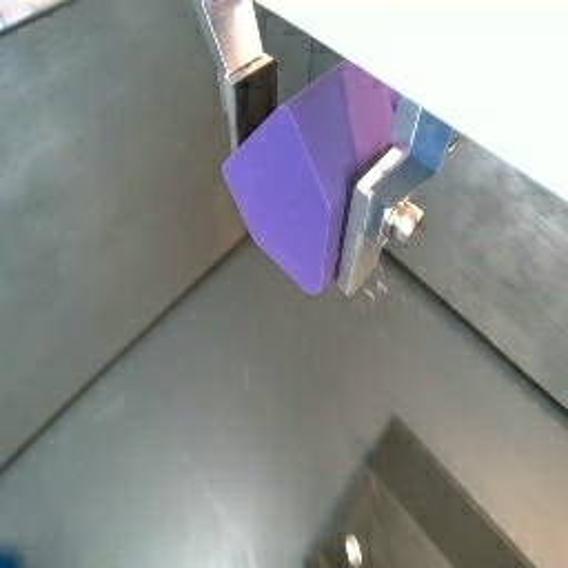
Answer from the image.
does point [260, 347] exceed 20 cm in distance from the camera
Write 1 for yes and 0 for no.
=> 1
Range to point [402, 429]? Give it in centimeters. Answer in a sentence.
=> From where the picture was taken, point [402, 429] is about 27 cm away.
Please tell me the depth of point [358, 538] as seen from the camera. Give it in centimeters. Answer in a sentence.
=> From where the picture was taken, point [358, 538] is about 26 cm away.
How far does point [56, 280] lie from the point of view of this shot? Give it in centimeters. Answer in a sentence.
=> Point [56, 280] sits 29 cm from the camera.
